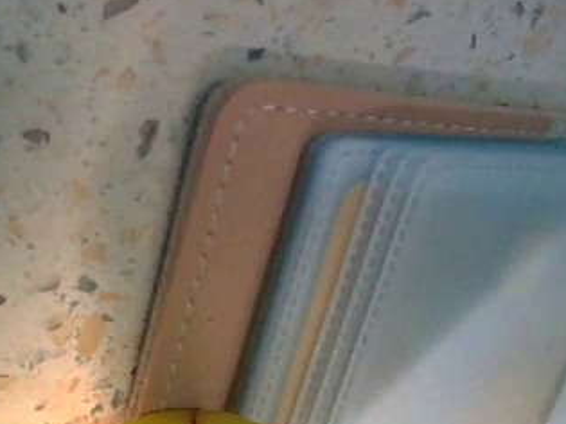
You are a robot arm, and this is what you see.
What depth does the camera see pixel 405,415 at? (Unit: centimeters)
about 10.6 cm
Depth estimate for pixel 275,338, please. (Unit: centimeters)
about 8.7 cm
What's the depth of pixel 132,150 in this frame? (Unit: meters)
about 0.072 m
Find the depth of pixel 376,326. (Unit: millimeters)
about 94 mm
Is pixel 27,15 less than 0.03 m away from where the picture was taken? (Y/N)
N
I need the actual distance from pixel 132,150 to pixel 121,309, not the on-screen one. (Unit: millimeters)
about 20 mm
